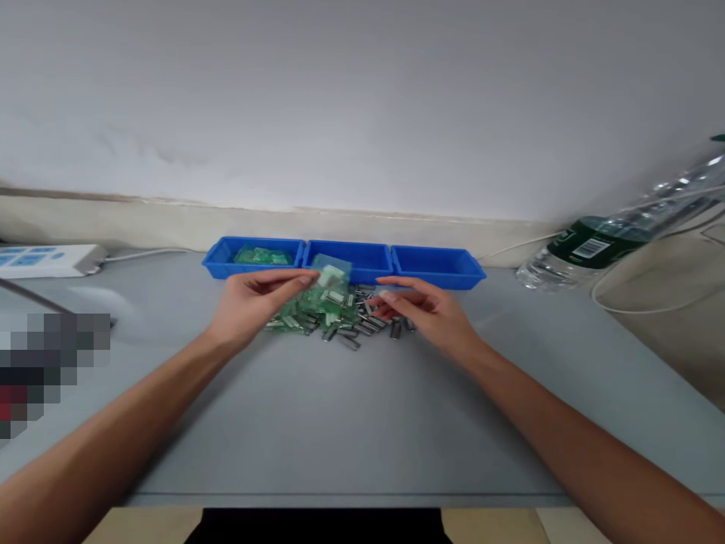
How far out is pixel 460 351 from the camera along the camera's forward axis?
0.251m

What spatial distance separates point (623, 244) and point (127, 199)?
73.5 centimetres

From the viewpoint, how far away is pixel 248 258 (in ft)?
1.282

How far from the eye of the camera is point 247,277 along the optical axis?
24.2 centimetres

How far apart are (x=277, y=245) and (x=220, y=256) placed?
99 millimetres

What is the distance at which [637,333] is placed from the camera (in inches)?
21.58

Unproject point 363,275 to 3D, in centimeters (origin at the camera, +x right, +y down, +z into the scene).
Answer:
(0.0, 0.8, 40.4)

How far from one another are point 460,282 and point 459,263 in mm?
64

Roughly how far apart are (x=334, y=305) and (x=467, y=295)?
300 millimetres

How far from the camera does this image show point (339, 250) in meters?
0.437

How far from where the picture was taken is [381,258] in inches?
17.35

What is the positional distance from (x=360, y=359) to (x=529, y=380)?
17.2cm

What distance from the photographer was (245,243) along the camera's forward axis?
16.22 inches

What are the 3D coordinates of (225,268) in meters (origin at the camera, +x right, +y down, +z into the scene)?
(-0.217, -0.007, 0.361)

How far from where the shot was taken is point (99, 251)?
0.366m

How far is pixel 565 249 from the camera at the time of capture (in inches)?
15.72

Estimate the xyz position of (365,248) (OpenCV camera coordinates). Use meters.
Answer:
(0.005, -0.057, 0.443)
